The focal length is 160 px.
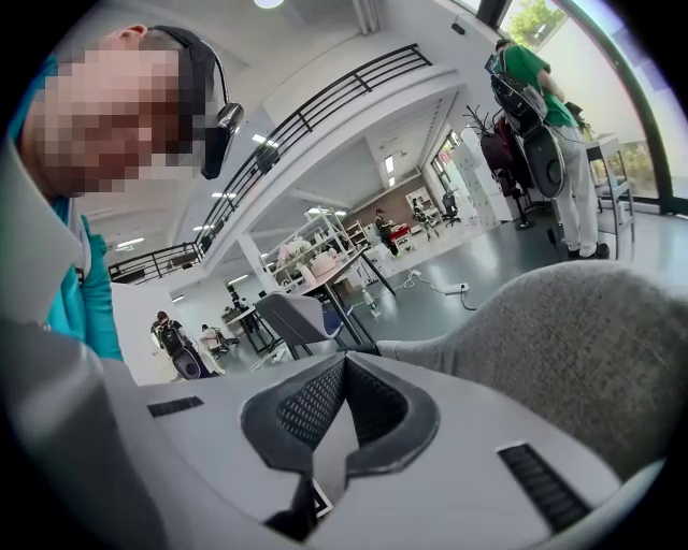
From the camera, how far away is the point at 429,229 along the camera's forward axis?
5455mm

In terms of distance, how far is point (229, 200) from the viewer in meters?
3.305

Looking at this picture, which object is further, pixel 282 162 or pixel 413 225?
pixel 413 225

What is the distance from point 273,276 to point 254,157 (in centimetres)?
280.9

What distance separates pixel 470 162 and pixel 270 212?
457.5 cm

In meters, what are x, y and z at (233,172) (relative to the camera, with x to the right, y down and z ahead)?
(-4.255, -3.715, 4.695)

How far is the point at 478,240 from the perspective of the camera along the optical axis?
2076mm

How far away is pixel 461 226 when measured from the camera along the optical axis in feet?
14.051

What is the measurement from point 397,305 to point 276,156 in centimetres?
363.4

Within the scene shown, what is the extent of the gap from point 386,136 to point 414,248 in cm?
324.4

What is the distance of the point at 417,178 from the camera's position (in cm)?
539.0

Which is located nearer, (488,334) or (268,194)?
(488,334)

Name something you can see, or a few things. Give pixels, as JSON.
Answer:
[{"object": "backrest", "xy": [585, 333]}]

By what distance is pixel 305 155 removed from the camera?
239.3 centimetres

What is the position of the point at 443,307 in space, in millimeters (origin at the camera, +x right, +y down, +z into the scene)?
(806, 301, 1253)

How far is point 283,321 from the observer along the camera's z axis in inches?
35.90

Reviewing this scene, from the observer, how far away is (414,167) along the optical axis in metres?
5.330

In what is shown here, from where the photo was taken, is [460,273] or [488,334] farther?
[460,273]
